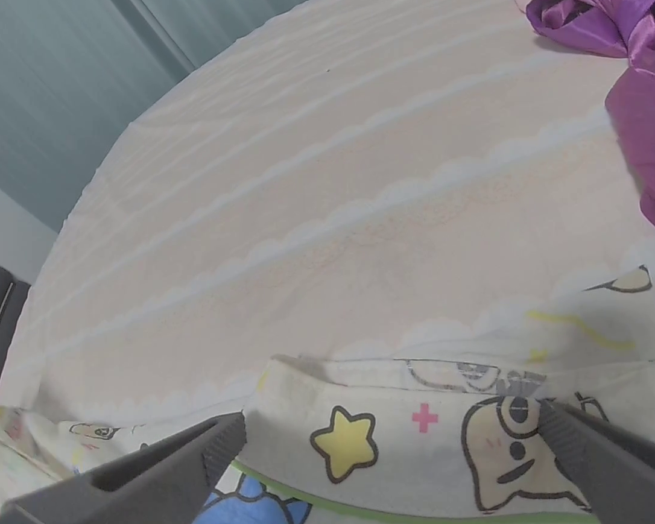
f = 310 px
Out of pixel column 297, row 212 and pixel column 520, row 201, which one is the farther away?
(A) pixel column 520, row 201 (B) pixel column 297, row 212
B
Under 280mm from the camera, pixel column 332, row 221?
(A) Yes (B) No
A
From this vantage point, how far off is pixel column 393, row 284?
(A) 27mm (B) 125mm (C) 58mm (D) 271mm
B
